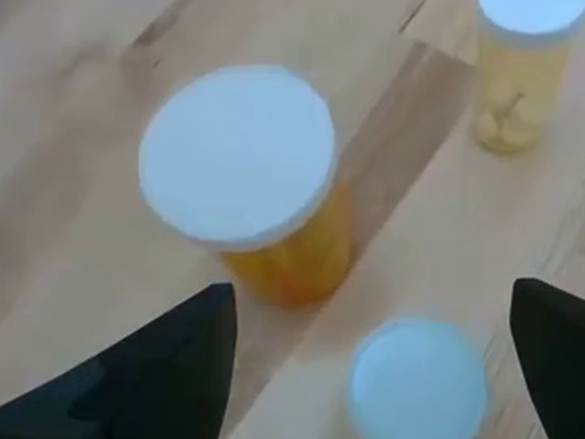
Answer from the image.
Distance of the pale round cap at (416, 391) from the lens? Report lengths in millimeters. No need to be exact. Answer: 107
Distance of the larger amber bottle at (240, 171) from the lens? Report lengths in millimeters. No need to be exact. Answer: 128
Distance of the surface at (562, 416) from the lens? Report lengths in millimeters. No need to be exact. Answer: 86
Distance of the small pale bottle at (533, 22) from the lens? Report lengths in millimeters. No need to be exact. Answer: 133
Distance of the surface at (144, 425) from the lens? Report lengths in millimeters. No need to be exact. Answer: 68
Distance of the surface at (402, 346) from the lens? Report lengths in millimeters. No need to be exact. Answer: 110
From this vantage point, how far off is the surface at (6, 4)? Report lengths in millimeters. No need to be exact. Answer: 266
